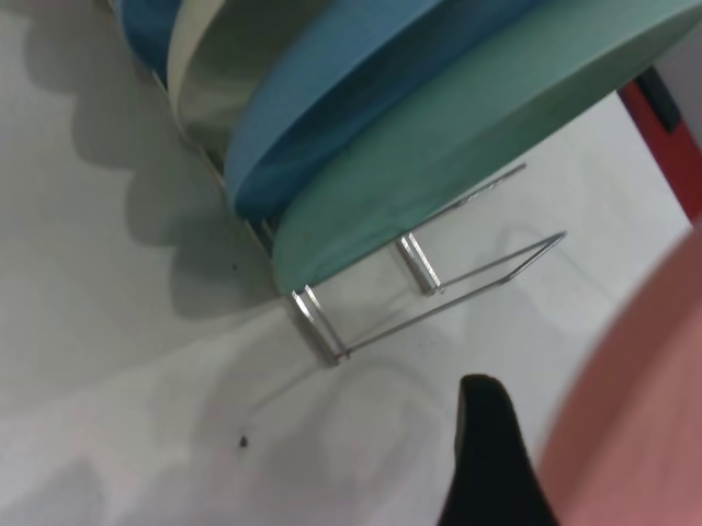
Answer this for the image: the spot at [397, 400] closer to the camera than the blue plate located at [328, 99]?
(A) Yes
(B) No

B

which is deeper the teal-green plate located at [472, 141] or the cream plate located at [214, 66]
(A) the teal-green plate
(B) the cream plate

B

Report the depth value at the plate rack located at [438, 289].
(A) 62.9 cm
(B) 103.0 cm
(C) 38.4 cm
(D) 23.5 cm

C

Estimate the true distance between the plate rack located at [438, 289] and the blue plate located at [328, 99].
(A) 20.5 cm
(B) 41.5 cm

A

